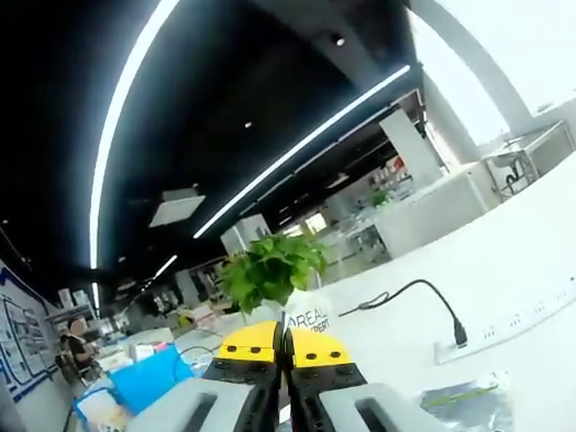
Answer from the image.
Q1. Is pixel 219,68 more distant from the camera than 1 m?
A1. Yes.

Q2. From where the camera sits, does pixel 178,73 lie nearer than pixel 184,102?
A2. Yes.

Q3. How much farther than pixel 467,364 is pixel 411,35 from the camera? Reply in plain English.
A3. Taking pixel 467,364 as the reference, pixel 411,35 is farther away by 2.00 m.

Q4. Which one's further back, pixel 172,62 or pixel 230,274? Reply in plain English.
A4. Of the two, pixel 172,62 and pixel 230,274, the farther is pixel 172,62.

